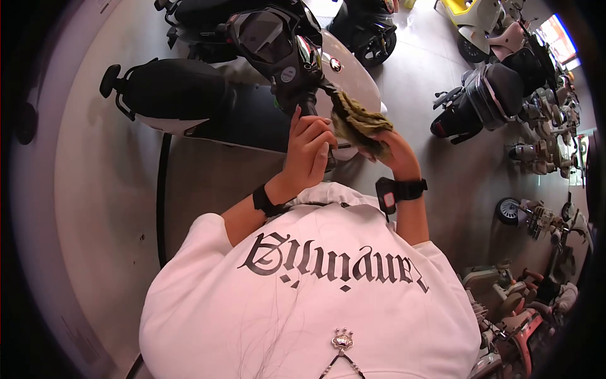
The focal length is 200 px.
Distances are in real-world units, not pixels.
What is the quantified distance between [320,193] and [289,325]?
330mm

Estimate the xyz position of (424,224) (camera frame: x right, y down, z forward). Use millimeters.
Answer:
(235, 88, 329)

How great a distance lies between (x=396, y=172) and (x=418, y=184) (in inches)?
2.00

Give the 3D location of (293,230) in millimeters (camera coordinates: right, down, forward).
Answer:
(-16, 59, 224)

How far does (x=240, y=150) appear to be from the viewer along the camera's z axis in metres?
1.27

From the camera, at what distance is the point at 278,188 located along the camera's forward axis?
0.34 meters

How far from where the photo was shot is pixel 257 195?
13.43 inches

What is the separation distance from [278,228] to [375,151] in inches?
8.46

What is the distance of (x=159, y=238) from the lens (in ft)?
4.92

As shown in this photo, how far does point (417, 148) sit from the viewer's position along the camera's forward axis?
4.426 feet

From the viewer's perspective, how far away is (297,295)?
0.517 feet

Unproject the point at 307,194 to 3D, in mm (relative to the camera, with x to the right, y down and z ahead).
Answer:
(1, 34, 450)

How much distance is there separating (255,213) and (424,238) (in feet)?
1.08

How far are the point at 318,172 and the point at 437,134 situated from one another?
1.16 m

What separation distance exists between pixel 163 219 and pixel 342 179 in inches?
69.84

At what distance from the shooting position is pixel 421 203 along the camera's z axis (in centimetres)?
32.9

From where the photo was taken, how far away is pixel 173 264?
188 mm

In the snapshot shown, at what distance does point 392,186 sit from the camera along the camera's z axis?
0.34m
